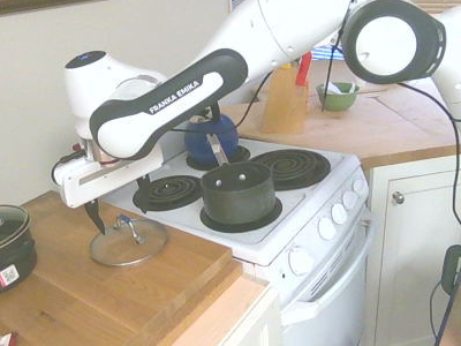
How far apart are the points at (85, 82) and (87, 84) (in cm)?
0.4
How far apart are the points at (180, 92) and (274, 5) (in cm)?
17.2
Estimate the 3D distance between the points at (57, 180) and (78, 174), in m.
0.037
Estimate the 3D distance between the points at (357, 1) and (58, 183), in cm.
57.2
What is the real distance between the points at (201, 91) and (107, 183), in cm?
31.8
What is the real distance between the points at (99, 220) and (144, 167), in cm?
13.1
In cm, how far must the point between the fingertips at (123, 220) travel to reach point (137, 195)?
6.0
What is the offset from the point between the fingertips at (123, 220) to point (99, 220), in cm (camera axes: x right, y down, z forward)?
-3.2, -0.8, -5.3
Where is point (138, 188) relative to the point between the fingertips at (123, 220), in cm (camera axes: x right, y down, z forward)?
3.5, -6.7, -2.1
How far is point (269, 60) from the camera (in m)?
0.639
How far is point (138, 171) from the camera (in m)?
0.879
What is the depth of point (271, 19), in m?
0.608
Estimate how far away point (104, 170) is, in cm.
82.9
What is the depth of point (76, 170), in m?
0.790
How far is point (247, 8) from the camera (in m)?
0.632
